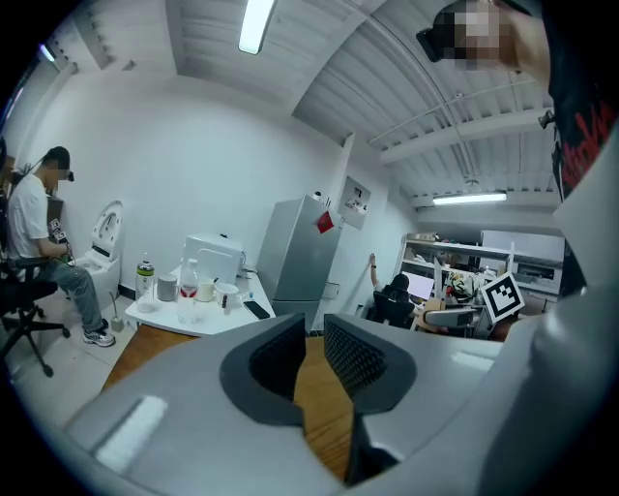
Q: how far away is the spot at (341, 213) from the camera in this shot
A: Close to 177 cm.
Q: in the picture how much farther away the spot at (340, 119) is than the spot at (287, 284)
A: I'd say 52 cm.
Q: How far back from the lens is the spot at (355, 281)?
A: The depth is 202 cm.
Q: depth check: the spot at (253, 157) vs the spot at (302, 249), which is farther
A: The spot at (253, 157), by depth.
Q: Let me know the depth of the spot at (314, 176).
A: It's 171 cm away.
